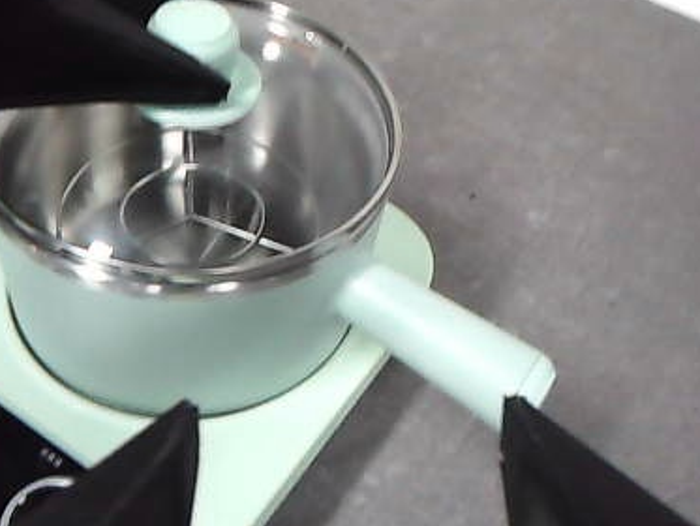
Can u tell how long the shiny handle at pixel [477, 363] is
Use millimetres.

78 mm

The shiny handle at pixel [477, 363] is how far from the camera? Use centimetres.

29.2 cm

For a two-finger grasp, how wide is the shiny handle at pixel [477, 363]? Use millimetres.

28 mm

